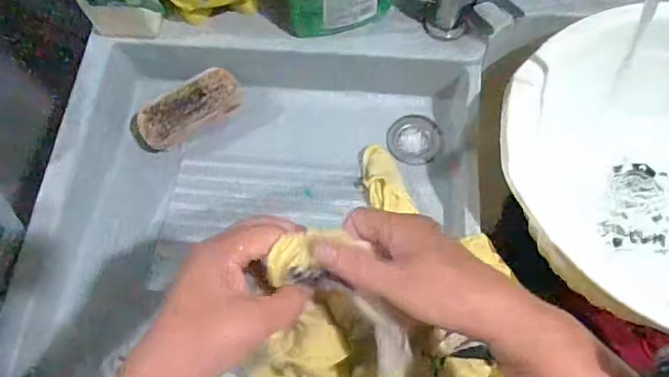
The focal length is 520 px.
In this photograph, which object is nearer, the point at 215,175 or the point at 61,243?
the point at 61,243

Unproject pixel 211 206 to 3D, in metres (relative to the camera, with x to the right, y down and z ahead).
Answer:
(-0.138, 0.020, 0.584)

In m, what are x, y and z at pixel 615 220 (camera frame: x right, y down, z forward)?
(0.315, 0.036, 0.586)

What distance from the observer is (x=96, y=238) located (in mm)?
552

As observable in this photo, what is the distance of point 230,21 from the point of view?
0.58 meters

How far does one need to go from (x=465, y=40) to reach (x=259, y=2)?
0.23m

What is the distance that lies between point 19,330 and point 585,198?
0.59m

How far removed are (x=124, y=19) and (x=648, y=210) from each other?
0.61 metres

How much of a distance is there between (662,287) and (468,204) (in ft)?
0.78

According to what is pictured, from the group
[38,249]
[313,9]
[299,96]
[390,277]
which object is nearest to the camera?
[390,277]

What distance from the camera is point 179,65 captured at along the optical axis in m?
0.64

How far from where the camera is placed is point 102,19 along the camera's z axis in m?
0.55

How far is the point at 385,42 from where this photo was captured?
1.910ft

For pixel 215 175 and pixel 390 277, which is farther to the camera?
pixel 215 175

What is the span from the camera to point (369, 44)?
58.2cm

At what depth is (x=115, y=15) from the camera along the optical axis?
55.5 cm

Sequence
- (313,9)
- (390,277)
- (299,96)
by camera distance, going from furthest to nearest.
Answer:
(299,96), (313,9), (390,277)

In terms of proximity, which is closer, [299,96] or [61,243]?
[61,243]

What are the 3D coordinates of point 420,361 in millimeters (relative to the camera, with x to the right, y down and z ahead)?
(74, 149, 450)

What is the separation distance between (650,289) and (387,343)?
0.38 meters

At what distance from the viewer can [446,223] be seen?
1.824ft

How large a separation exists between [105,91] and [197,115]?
10.0 cm

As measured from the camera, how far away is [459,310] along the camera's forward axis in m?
0.29
